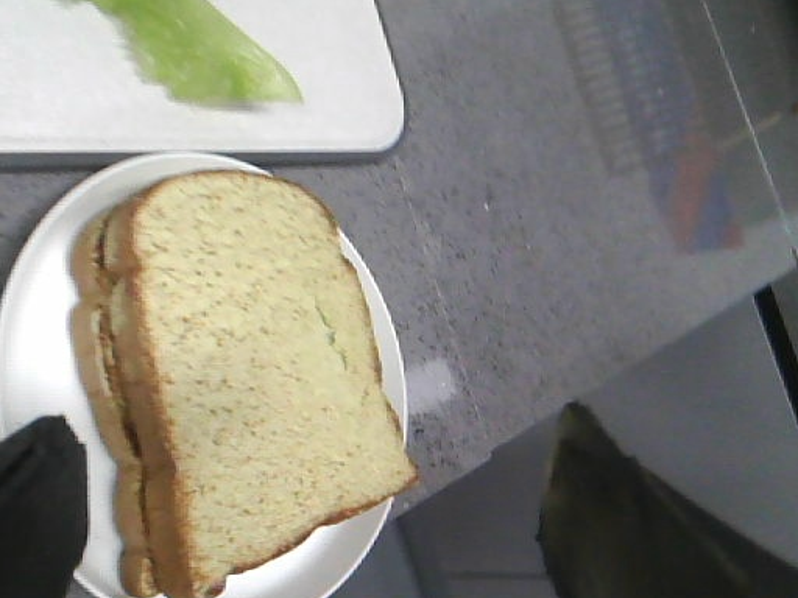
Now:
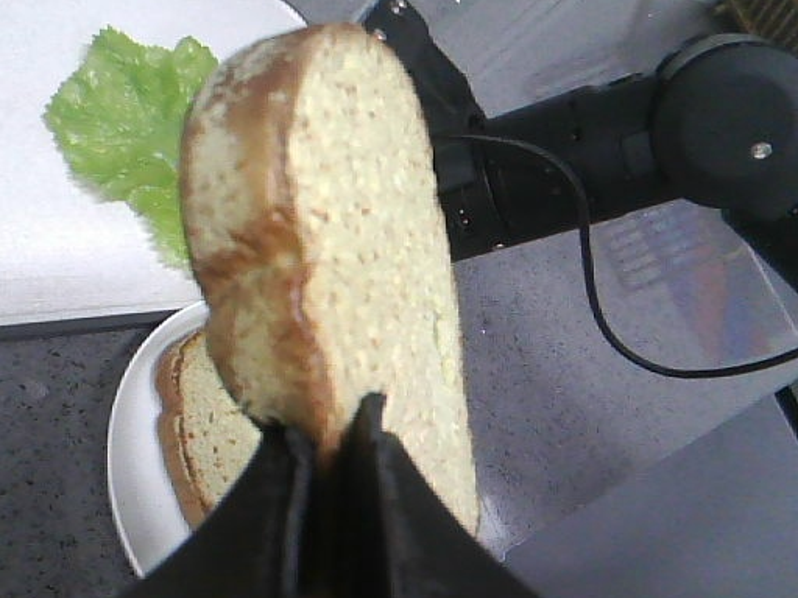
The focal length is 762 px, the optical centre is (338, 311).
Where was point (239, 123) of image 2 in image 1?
moved
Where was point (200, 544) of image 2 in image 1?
on the gripper
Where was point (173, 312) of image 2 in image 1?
[123, 158]
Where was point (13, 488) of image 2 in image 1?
out of view
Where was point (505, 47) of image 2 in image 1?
out of view
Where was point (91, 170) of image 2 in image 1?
out of view
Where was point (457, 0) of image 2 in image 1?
out of view
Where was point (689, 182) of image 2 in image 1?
moved
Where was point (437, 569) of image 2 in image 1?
on the gripper
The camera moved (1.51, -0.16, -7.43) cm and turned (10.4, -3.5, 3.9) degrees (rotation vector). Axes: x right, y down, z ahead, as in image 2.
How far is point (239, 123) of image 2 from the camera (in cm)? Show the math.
Same point in image 1: it moved, so can't triangulate
Depth by eye ≈ 11.4 cm
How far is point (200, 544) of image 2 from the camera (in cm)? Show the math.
Same point in image 1: it moves with the camera, so can't triangulate
Depth by eye ≈ 8.5 cm
